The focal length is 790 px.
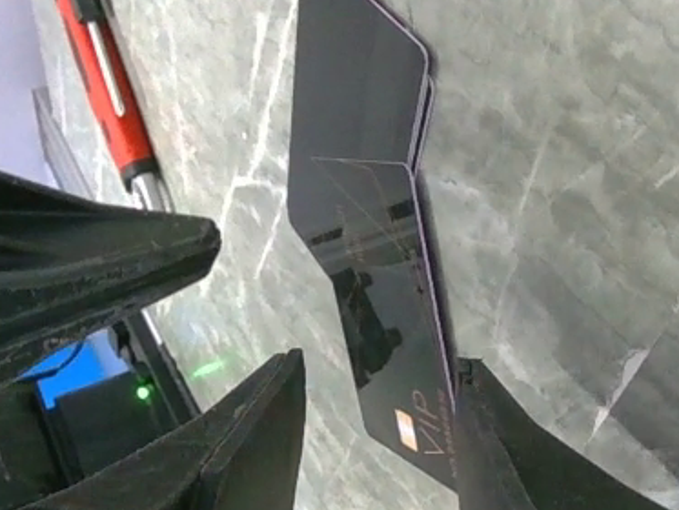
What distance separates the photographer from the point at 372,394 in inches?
9.24

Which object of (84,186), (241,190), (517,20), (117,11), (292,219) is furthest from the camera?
(84,186)

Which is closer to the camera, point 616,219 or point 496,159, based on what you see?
point 616,219

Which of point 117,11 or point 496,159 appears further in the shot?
point 117,11

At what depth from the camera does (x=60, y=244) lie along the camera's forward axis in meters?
0.181

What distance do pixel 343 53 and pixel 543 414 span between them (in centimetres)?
9.5

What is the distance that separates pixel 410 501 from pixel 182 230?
0.358ft

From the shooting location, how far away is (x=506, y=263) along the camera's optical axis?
0.157 meters

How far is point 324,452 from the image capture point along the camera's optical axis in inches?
11.48

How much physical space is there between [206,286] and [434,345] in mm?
202

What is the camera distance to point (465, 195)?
163 millimetres

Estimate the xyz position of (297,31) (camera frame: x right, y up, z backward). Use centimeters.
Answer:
(-1.0, 5.7, -20.6)

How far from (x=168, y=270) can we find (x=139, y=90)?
215mm

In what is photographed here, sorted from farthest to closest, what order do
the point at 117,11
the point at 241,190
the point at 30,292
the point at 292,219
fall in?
the point at 117,11 > the point at 241,190 > the point at 292,219 > the point at 30,292

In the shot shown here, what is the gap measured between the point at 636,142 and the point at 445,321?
0.255ft

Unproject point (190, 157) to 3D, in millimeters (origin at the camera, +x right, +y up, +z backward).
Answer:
(-61, 40, -335)

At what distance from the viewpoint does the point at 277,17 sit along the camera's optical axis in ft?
0.719

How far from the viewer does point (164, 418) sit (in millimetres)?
499

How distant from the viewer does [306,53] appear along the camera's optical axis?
20.4 centimetres

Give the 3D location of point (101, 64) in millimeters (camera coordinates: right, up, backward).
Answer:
(-109, 88, -376)

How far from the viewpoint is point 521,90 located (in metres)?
0.138
